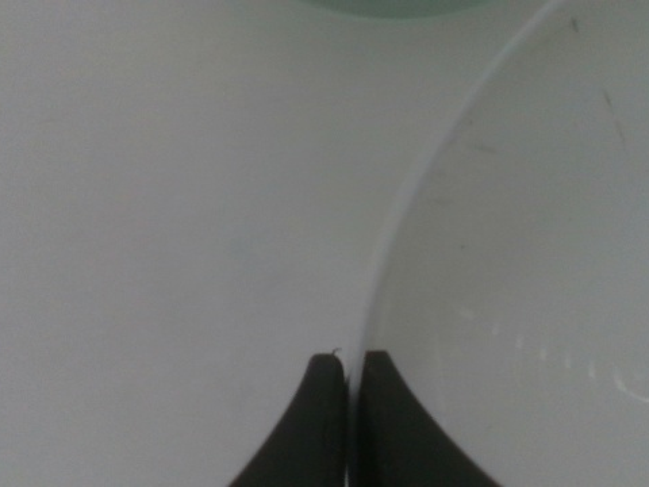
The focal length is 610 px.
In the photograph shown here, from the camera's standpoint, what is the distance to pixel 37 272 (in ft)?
0.69

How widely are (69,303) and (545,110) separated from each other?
0.17 metres

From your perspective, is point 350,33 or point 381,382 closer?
point 381,382

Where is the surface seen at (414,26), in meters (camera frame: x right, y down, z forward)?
(0.034, -0.081, 0.230)

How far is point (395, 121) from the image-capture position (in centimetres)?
23.1

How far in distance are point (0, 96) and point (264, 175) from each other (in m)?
0.09

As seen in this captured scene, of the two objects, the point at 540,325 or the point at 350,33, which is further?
the point at 350,33

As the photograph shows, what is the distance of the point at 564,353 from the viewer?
0.14m

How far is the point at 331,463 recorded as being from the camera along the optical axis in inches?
3.22

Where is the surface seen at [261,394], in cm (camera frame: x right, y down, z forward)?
(-2.3, 5.6, 22.9)

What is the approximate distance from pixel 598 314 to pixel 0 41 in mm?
197

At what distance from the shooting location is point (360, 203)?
23.1 centimetres

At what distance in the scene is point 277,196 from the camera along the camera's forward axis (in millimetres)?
224

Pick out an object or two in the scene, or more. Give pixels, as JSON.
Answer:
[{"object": "green bowl", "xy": [358, 7]}]

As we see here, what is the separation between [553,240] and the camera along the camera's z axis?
0.455 feet

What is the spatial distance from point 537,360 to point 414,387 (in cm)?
3.0

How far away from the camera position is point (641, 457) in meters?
0.15
